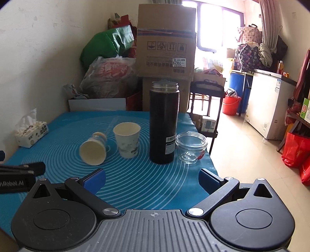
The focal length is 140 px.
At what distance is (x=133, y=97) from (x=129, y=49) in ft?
1.652

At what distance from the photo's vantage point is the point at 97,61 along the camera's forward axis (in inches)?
27.66

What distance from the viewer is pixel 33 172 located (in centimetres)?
11.3

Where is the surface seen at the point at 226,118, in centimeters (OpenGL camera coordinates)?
(107.3, 27.9, -199.8)

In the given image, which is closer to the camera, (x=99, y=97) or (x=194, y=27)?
(x=194, y=27)

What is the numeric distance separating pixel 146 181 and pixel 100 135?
18.1 centimetres

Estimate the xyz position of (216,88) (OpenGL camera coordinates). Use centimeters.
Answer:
(33.1, 26.1, -70.8)

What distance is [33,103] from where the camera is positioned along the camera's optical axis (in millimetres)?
459

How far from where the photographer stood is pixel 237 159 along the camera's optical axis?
1.143m

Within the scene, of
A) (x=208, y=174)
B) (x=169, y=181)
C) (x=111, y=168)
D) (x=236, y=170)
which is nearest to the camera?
(x=208, y=174)

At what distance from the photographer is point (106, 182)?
0.299 metres

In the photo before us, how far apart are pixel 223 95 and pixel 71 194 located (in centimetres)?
81.1

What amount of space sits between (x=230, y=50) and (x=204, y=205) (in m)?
2.699

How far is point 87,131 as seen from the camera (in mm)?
512

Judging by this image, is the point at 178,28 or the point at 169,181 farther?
the point at 178,28

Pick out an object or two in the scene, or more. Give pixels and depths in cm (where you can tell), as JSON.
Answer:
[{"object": "black flask", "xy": [164, 122], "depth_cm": 31.3}, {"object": "glass jar", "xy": [191, 147]}]

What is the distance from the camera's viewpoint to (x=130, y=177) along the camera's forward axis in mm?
319

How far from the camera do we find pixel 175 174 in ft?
1.083
